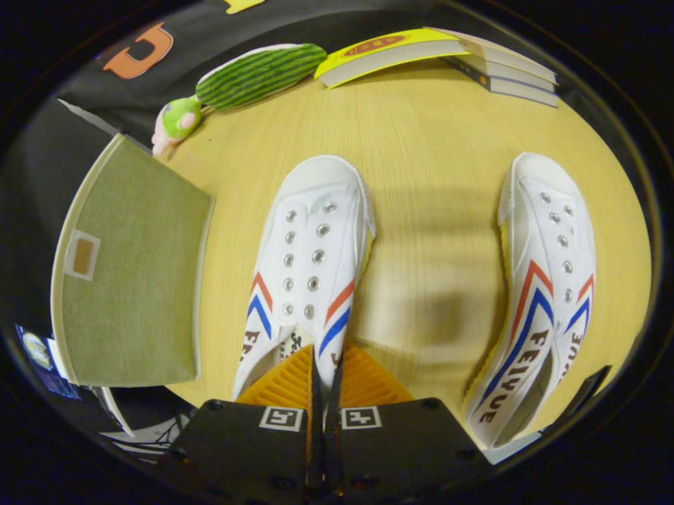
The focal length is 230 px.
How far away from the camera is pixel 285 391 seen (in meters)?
0.082

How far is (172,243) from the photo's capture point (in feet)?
0.680

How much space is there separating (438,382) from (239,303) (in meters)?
0.193

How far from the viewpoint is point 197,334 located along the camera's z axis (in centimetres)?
20.8

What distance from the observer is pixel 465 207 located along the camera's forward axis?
0.166 meters

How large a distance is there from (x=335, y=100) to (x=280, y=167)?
0.575ft

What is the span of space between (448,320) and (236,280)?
0.650ft

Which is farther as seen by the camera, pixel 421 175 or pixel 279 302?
pixel 421 175

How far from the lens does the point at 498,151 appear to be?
0.559 ft

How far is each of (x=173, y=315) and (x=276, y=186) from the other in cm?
20.7

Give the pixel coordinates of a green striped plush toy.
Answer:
(248,78)

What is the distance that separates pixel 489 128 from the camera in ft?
0.597

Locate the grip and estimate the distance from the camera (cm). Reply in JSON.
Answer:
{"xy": [277, 381], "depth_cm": 9.0}

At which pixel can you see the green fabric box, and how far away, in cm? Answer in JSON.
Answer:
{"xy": [133, 281], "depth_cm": 15.2}

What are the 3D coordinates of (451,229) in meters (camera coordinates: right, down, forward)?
(0.091, -0.021, 0.164)

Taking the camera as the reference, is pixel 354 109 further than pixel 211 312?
Yes

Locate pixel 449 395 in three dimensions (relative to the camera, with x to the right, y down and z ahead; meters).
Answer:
(0.084, 0.118, 0.116)

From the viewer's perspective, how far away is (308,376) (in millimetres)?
97

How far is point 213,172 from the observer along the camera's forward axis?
313mm
